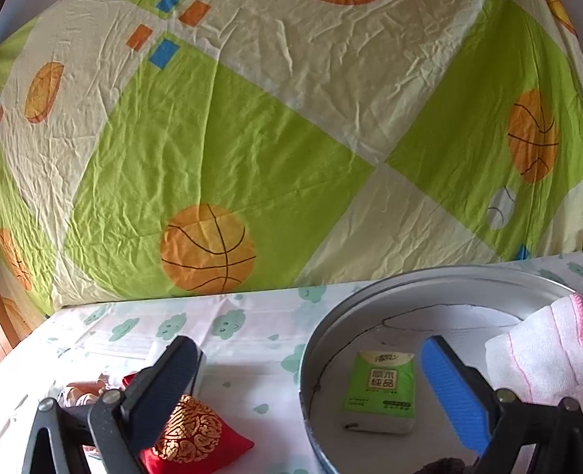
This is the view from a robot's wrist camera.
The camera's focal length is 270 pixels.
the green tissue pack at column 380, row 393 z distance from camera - 6.1 inches
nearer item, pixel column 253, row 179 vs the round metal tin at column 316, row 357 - the round metal tin at column 316, row 357
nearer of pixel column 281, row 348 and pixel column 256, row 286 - pixel column 281, row 348
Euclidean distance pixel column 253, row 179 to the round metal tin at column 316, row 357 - 8.8 inches
